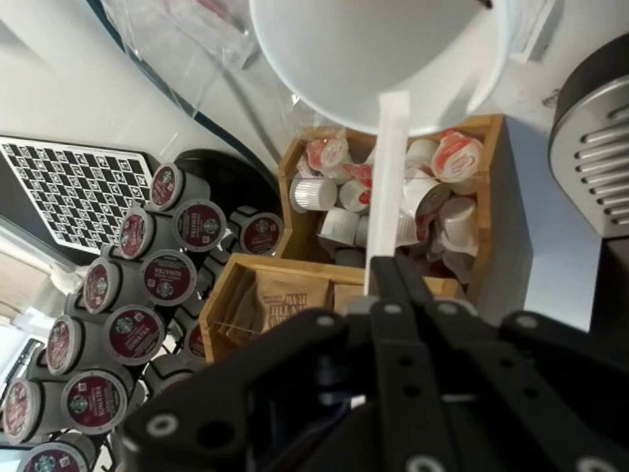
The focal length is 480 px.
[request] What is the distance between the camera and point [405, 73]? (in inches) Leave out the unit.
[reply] 8.1
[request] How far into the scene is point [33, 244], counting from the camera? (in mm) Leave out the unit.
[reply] 1272
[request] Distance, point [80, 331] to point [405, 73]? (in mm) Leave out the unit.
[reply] 341
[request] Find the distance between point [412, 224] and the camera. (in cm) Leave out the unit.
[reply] 34.6
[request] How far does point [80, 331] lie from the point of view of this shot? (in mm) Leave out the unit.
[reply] 401
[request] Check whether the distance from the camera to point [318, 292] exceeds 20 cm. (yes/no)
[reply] yes
